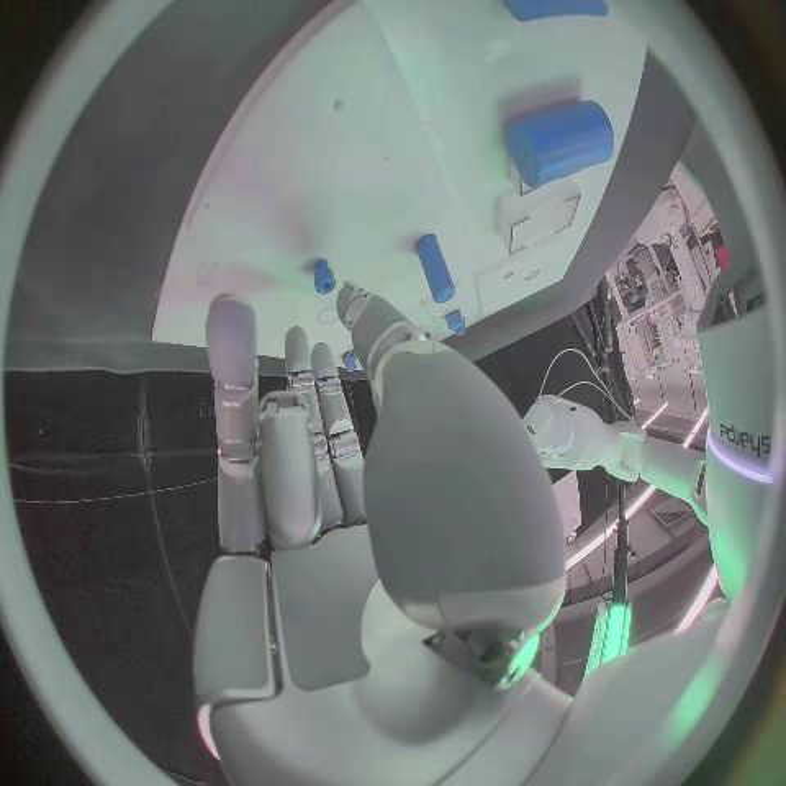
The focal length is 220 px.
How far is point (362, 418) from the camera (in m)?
1.050
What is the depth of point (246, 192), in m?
0.079
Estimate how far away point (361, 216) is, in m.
0.121
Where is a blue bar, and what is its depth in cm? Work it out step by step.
Position in the image: (441, 282)
Endpoints: (424, 236), (446, 301)
Span in pixels = sqrt((446 - 424)^2 + (301 - 236)^2) = 69 px
Physical span: about 4.3 cm
Depth = focal length * physical span / span in pixels = 220 * 4.3 / 69 = 13.7 cm
